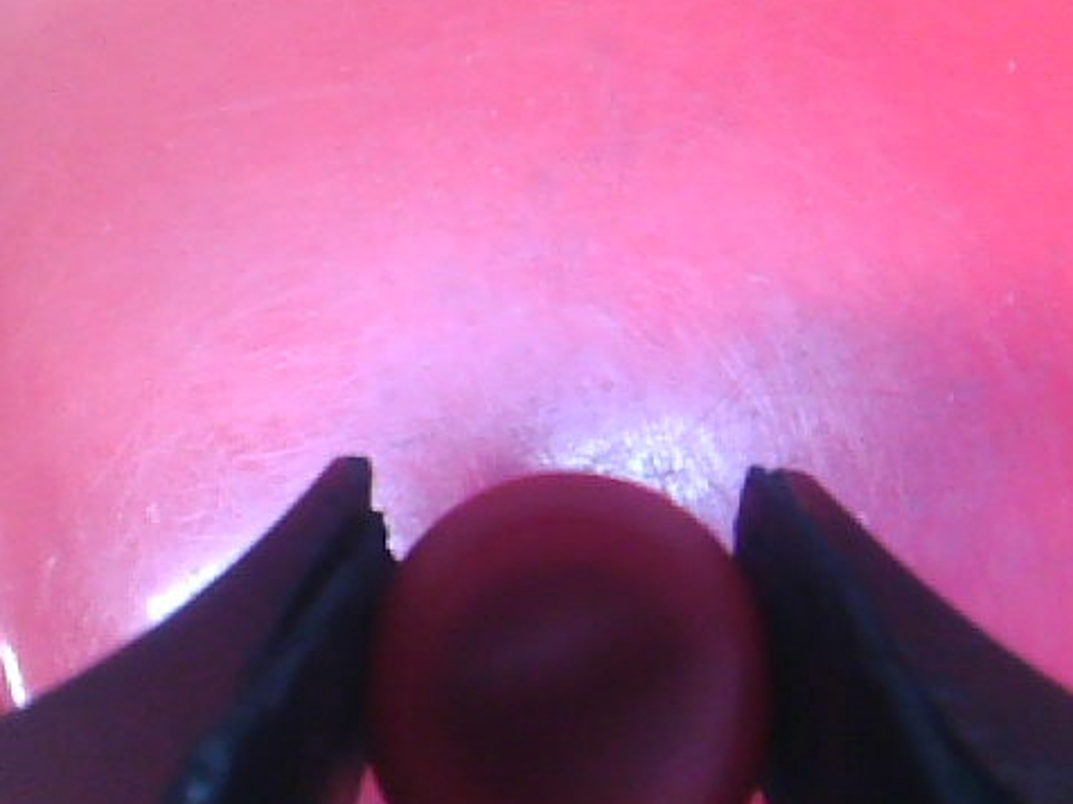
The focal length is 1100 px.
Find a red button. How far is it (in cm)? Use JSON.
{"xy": [569, 674], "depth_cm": 10.1}
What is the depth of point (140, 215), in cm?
18.9
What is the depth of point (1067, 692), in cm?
7.8
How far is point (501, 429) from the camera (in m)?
0.184
